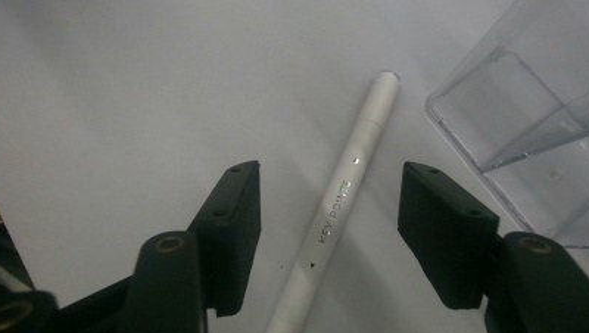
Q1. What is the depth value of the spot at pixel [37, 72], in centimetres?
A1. 16.4 centimetres

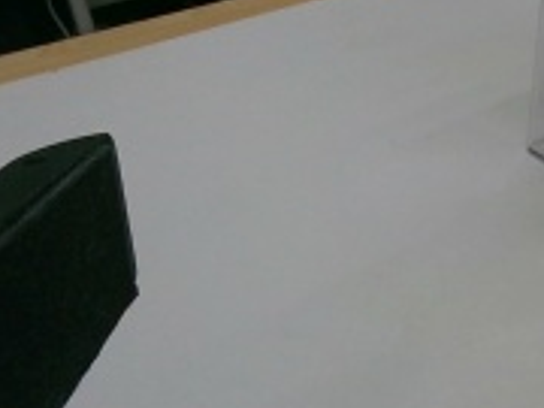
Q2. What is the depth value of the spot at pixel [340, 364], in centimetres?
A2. 23.9 centimetres

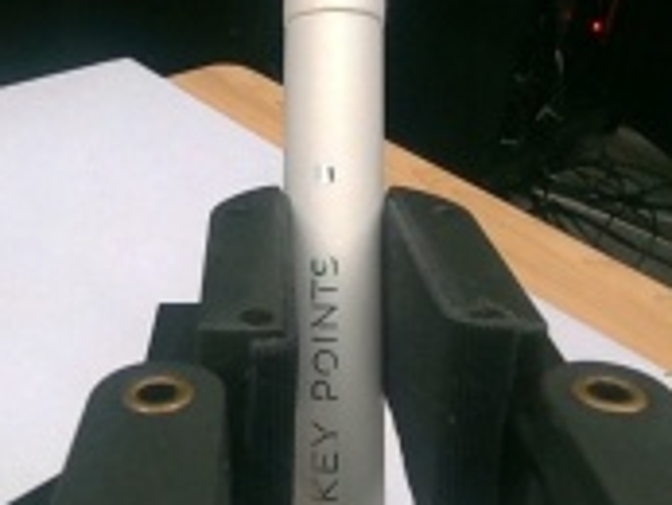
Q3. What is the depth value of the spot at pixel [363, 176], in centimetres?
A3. 8.8 centimetres

